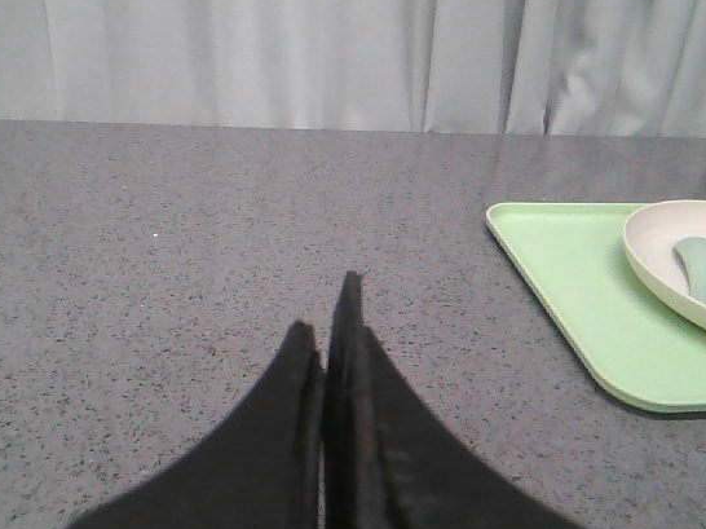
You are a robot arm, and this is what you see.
**What depth does the camera see pixel (93, 458) at? I need it in cm.**
It's 32.6 centimetres away.

**Depth to pixel (239, 173), please. I need it in cm.**
About 64.8 centimetres from the camera.

**How far away from the viewer does pixel (338, 309) sit? I need it in cm.**
That's 13.1 centimetres.

**What's the distance from my viewpoint to pixel (353, 74)? I need it in cm.**
Around 75.6 centimetres.

**How far does pixel (111, 437) lie from the point of view of this shot? I need it in cm.**
Its depth is about 33.8 centimetres.

**Say the depth of pixel (695, 25). I need it in cm.**
78.2 centimetres, roughly.

**please estimate depth for pixel (185, 30)
I need it in cm.**
Close to 70.4 centimetres.

